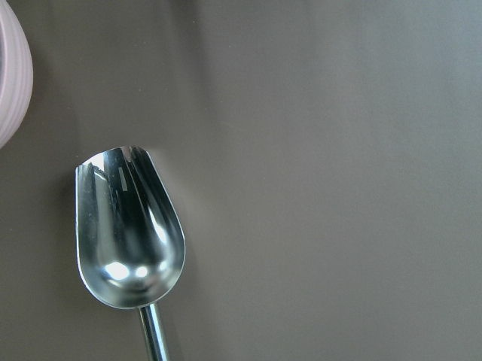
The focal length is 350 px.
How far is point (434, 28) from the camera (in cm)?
33.8
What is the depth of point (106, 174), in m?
0.328
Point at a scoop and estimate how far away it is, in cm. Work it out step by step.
Pixel: (131, 247)
Endpoints: (77, 253), (184, 253)
Span in pixels = 184 − 77 = 107 px
Real span ≈ 9.7 cm
Distance = focal length × real span ÷ span in pixels = 350 × 9.7 ÷ 107 = 31.7 cm
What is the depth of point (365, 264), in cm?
35.4
